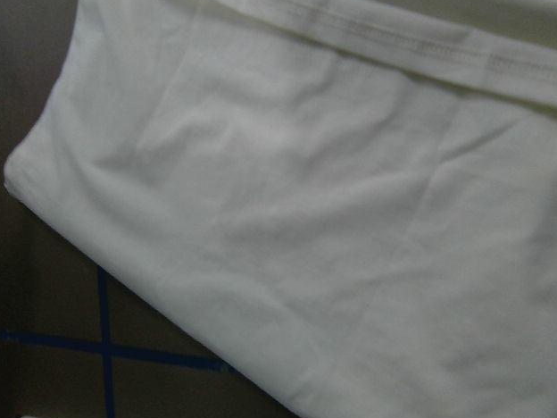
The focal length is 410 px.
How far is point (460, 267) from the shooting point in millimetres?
252

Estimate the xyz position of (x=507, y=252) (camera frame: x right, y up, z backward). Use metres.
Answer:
(0.134, -0.025, -0.242)

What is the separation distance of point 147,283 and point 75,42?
21.9 centimetres

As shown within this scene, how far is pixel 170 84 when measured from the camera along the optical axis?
0.321 m

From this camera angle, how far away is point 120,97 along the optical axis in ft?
1.113

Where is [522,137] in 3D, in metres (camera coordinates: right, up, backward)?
(0.141, 0.041, -0.237)

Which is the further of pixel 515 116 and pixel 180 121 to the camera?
pixel 180 121

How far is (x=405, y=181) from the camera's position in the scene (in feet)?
0.864

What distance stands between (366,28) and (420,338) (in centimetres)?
20.4

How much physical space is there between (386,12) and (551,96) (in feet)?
0.363

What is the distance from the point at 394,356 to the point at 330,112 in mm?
168

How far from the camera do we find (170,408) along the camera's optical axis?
34.3 centimetres

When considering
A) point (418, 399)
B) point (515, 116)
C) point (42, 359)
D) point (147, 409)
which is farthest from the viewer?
point (42, 359)

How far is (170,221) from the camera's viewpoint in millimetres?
333

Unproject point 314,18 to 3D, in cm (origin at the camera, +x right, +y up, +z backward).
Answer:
(2.5, 13.1, -28.3)

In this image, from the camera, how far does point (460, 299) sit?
253 millimetres

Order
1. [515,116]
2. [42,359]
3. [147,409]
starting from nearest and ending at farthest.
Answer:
[515,116] → [147,409] → [42,359]

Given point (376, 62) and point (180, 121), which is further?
point (180, 121)

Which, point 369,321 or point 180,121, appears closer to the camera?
point 369,321

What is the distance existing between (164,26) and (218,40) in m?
0.052

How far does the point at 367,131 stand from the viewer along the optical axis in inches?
10.69

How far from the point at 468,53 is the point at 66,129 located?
1.053ft

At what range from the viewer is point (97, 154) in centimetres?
35.0
